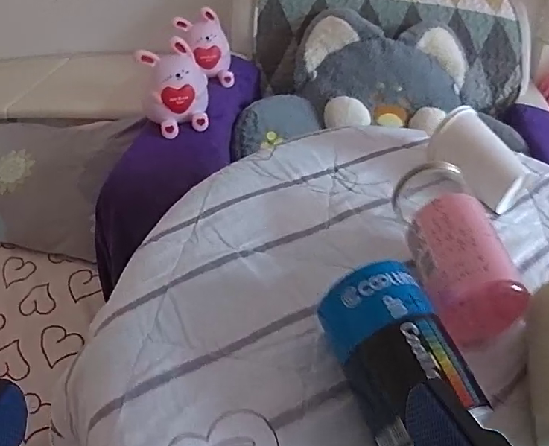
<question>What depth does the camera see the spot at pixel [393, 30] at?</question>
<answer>97.3 cm</answer>
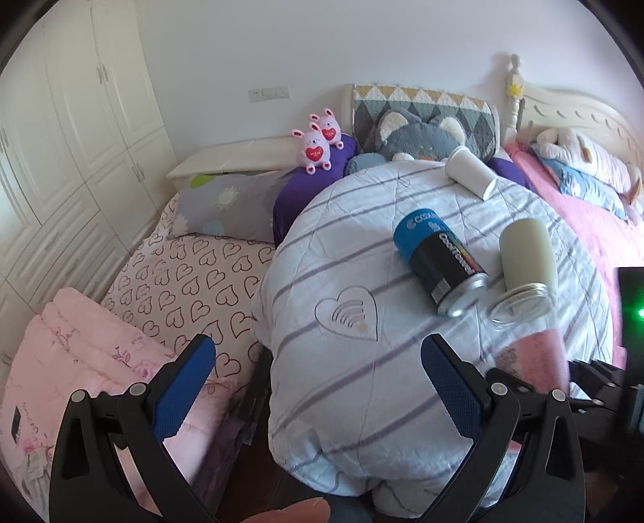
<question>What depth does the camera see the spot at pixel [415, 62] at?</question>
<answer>81.0 cm</answer>
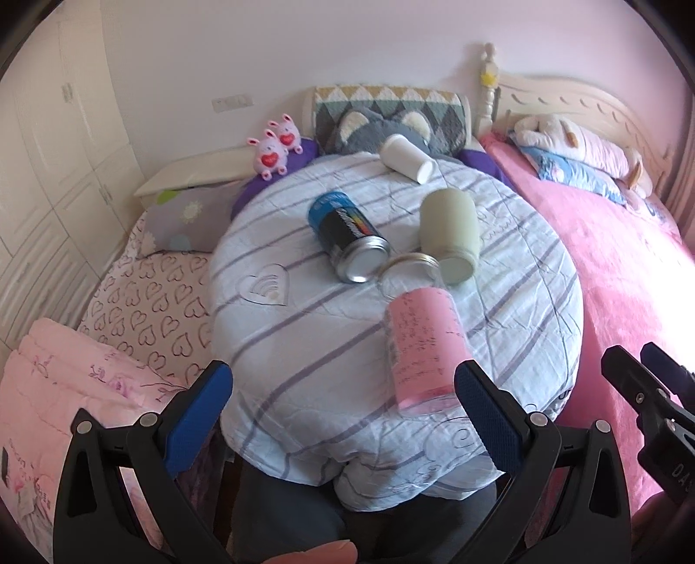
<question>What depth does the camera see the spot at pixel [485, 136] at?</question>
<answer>102.7 cm</answer>
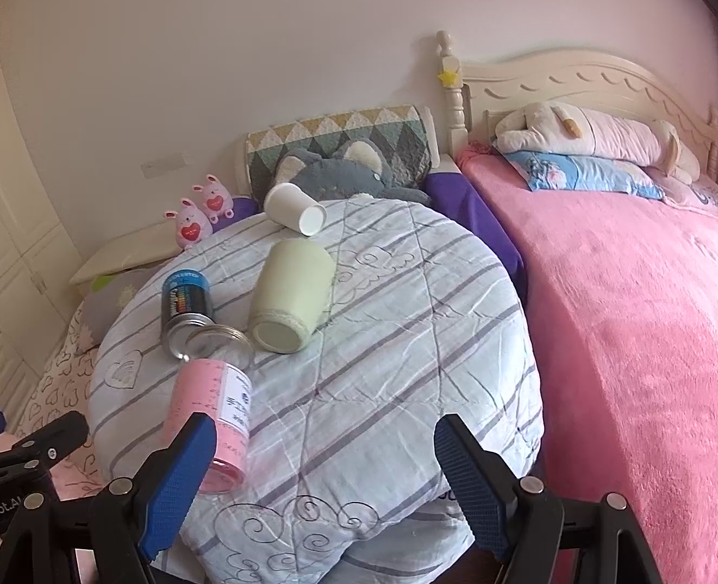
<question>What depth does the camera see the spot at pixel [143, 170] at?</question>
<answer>133.5 cm</answer>
